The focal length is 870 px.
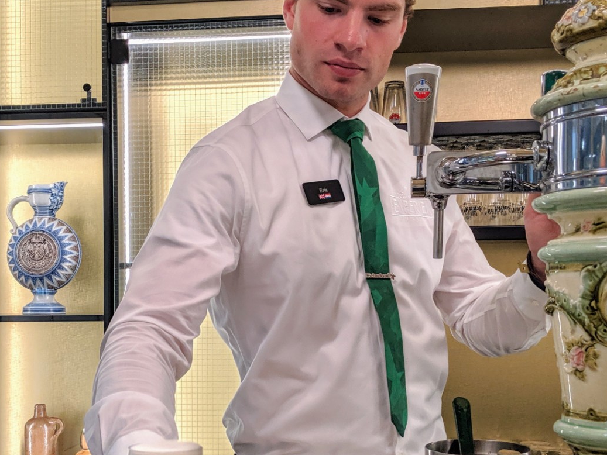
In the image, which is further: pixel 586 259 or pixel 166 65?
pixel 166 65

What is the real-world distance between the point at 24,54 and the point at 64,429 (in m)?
1.28

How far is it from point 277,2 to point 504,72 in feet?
2.78

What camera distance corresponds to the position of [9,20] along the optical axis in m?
2.86

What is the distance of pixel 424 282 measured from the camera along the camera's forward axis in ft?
5.74

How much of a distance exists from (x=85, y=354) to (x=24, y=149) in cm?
76

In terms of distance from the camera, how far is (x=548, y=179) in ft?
2.51

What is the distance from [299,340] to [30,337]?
1.74 m

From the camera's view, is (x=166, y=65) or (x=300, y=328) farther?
(x=166, y=65)

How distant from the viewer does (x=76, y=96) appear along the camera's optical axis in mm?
2783

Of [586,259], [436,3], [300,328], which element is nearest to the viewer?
[586,259]

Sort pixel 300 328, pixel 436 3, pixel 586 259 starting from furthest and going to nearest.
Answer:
pixel 436 3 > pixel 300 328 > pixel 586 259

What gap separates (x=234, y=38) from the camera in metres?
2.74

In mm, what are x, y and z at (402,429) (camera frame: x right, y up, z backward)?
(177, -364, -1558)

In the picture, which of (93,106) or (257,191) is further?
(93,106)

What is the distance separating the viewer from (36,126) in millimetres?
2836

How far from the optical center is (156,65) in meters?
2.77

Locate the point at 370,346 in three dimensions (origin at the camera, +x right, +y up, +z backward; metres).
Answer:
(0.12, -0.22, -1.63)

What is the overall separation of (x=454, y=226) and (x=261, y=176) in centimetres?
48

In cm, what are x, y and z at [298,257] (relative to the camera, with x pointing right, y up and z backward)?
(-1, -6, -161)

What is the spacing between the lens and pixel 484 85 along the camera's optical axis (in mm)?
2996

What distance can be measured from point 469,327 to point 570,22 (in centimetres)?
104

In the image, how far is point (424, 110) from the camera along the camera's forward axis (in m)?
0.92
